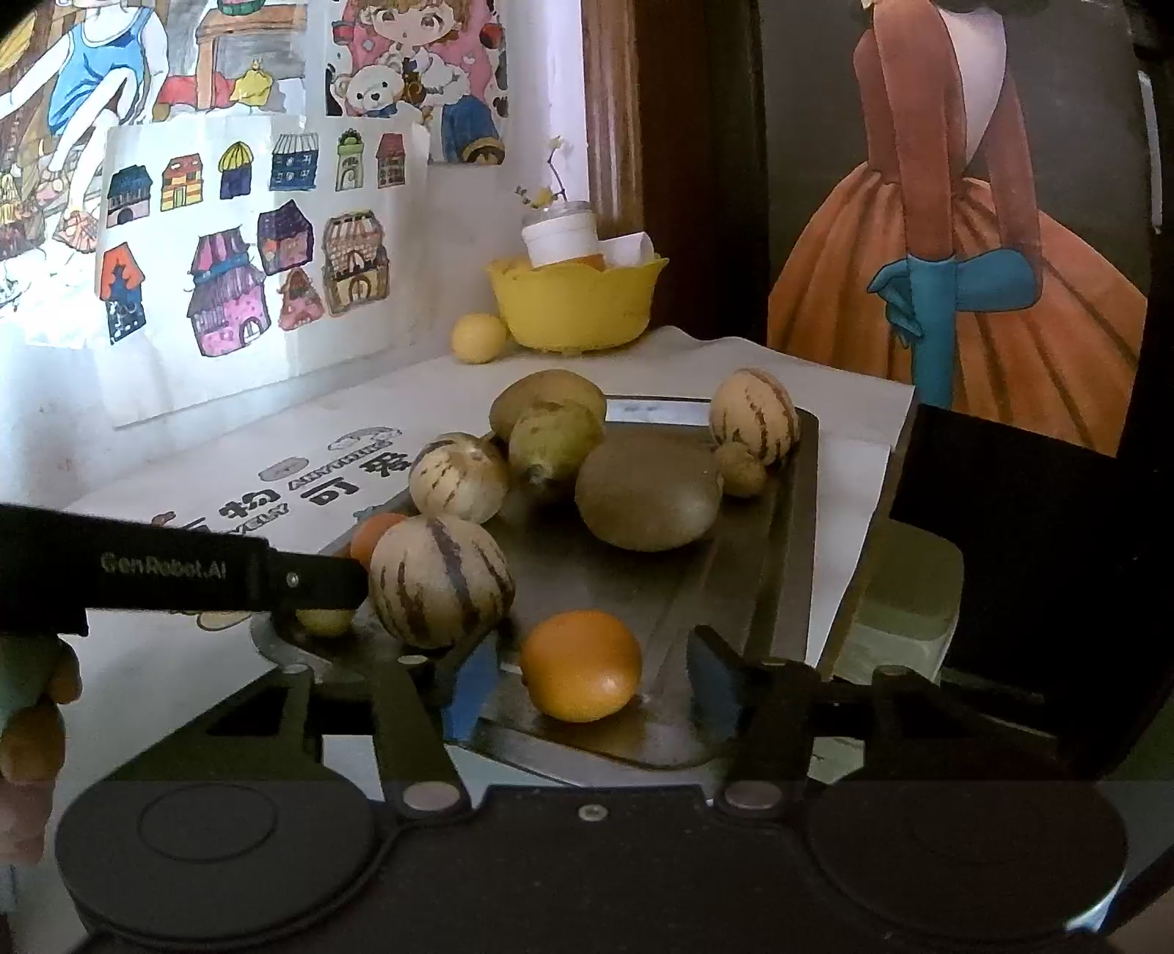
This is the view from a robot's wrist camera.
**which is tinier in reality, the orange at x=580, y=660 or the yellow bowl at x=569, y=306?**
the orange

**Look at the striped melon at x=442, y=584: is the dark metal tray at x=743, y=581 to its left or its right in the photo?**
right

**Does the yellow bowl at x=569, y=306 have to move farther from or closer to the camera to get to the striped melon at x=442, y=584?**
closer

**Toward the yellow bowl at x=569, y=306, does the dark metal tray at x=743, y=581 need to move up or down in the image?**
up

